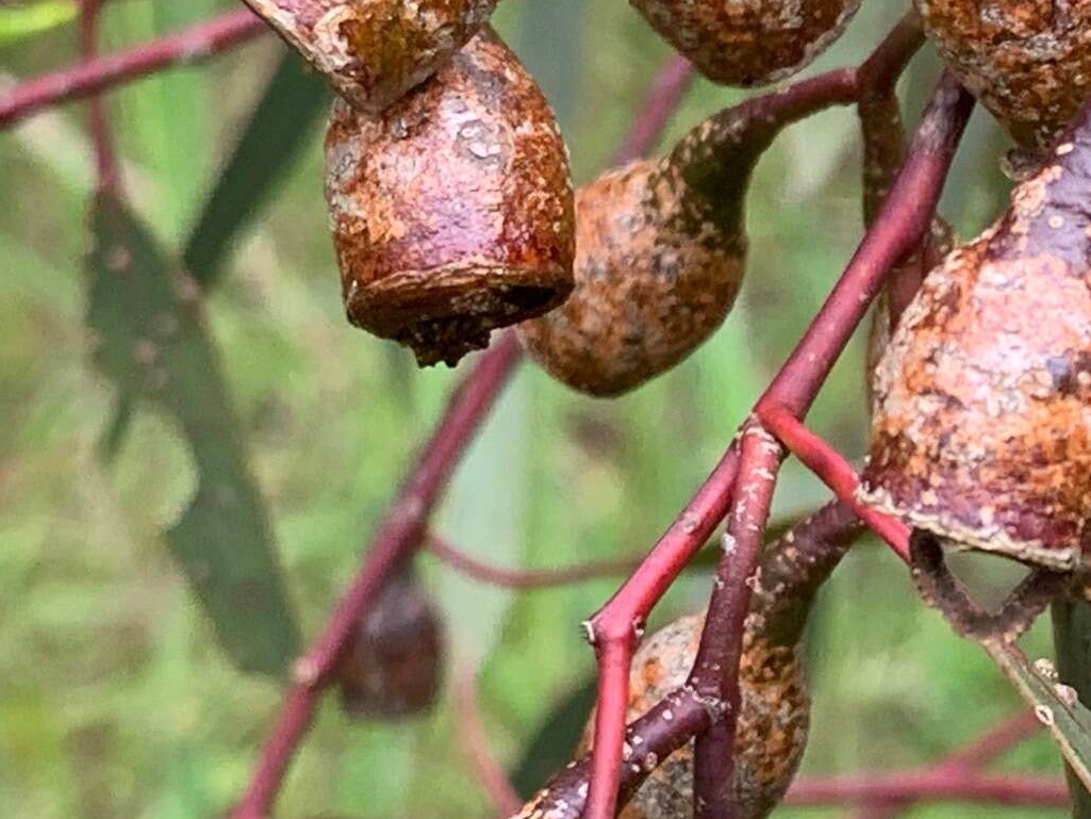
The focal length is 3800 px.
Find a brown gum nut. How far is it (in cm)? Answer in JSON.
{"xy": [1015, 389], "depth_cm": 17.3}
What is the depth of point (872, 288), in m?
0.20
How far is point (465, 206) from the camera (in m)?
0.18
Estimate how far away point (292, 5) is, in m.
0.18
